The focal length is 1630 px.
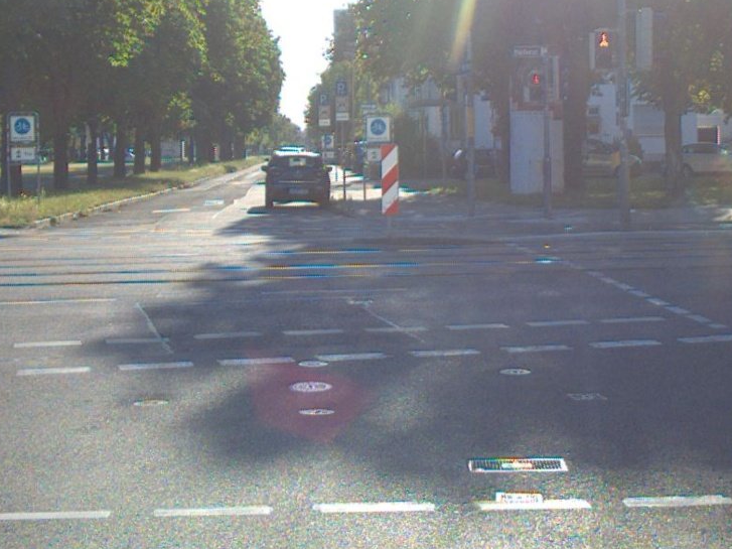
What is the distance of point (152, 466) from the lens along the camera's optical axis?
812 centimetres

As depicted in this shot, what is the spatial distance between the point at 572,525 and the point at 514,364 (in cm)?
450

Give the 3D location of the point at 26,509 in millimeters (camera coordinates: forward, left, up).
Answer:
(7232, 1489, -976)

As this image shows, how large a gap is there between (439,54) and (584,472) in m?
43.0

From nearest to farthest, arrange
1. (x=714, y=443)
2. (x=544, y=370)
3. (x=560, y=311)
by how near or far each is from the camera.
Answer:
(x=714, y=443) → (x=544, y=370) → (x=560, y=311)

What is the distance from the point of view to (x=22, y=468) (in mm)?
8178

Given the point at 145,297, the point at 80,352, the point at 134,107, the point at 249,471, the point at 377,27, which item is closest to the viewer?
the point at 249,471

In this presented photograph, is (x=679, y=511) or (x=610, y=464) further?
(x=610, y=464)

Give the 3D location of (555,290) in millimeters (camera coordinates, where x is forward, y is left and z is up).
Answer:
(16159, -1883, -154)

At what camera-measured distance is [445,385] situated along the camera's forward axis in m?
10.5

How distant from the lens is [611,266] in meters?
18.4

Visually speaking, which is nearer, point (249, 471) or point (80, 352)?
point (249, 471)

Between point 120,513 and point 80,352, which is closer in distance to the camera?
point 120,513

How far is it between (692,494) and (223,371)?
14.8 ft

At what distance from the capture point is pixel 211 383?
10.7 meters

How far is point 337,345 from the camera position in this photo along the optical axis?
12259 mm

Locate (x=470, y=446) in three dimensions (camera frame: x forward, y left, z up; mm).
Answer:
(8523, -547, -849)

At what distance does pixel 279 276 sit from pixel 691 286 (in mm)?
4628

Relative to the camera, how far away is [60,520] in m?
6.97

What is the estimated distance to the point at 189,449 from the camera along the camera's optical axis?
8593 mm

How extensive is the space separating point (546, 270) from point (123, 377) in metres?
7.92

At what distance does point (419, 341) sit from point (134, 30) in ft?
172

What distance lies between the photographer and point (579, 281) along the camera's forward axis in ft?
55.4
